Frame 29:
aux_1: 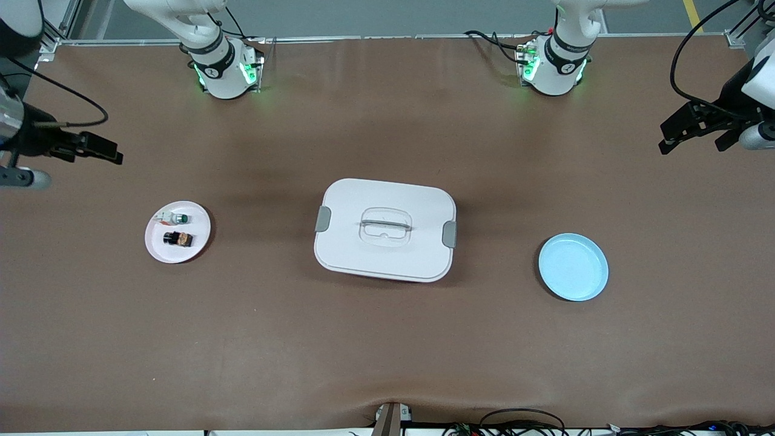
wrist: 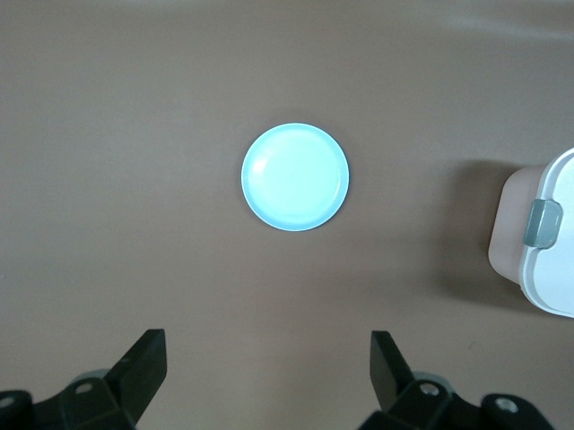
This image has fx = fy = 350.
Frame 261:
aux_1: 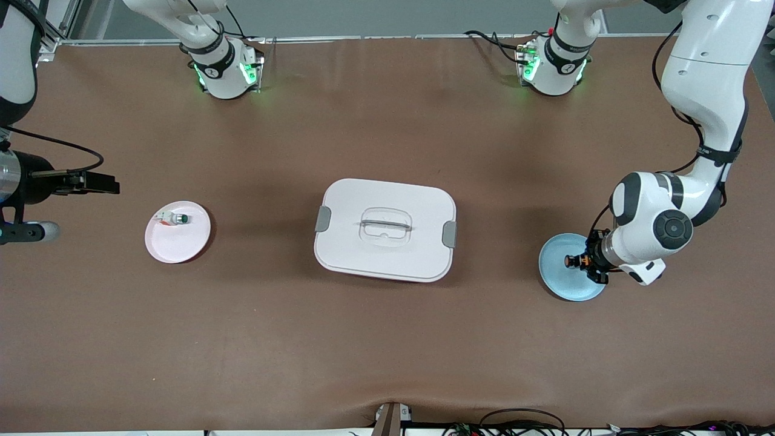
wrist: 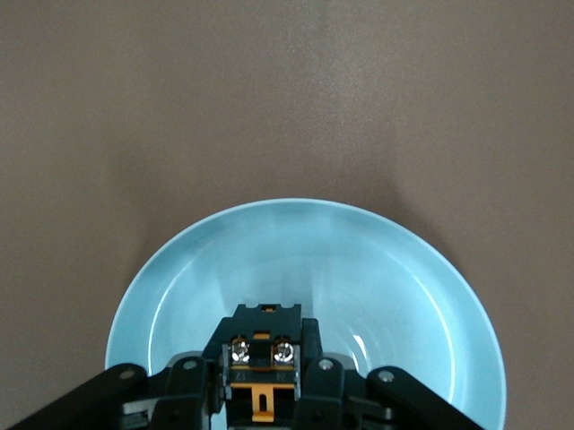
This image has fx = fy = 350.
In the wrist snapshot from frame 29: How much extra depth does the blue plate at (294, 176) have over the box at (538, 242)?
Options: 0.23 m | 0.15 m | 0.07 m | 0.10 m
0.15 m
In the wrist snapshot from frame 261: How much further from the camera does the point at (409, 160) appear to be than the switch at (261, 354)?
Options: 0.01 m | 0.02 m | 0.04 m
0.04 m
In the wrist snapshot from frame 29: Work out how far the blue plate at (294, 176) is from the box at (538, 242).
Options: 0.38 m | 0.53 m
0.38 m
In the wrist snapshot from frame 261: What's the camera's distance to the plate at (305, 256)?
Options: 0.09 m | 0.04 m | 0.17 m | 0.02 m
0.17 m
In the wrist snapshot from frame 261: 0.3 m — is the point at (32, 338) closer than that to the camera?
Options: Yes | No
Yes
